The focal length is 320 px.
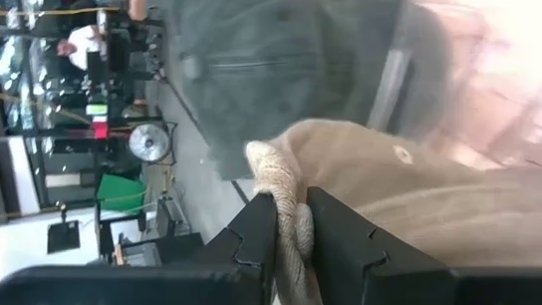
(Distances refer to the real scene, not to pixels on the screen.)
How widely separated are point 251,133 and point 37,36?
4142 mm

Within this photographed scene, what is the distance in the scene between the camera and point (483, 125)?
0.249 meters

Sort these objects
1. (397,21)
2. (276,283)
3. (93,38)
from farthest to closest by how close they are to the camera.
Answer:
(93,38) → (397,21) → (276,283)

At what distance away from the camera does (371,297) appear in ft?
0.193

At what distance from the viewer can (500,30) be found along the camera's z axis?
9.21 inches

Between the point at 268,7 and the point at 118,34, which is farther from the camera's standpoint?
the point at 118,34

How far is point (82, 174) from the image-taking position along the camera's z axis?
4.040 m

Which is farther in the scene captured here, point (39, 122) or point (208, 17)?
point (39, 122)

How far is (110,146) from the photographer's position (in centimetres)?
404.3

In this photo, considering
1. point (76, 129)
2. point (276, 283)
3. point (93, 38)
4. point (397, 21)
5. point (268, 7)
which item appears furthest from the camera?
point (76, 129)

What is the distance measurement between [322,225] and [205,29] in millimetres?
182

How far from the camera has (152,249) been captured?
3.166 m

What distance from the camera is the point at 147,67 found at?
3.964 meters

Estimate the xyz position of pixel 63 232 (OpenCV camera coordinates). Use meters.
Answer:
(-2.208, 0.853, 3.366)

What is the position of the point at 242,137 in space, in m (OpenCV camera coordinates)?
(-0.021, -0.012, 0.241)

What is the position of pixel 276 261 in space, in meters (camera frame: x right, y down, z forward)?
(0.001, 0.029, 0.087)

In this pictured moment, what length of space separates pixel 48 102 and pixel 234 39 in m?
4.284

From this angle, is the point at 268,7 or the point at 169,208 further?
the point at 169,208

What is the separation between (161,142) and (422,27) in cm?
399.8

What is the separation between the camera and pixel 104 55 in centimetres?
346.3

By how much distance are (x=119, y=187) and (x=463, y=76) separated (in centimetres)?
440.3

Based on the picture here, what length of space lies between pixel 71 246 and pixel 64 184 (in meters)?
1.015

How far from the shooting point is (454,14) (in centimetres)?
26.0
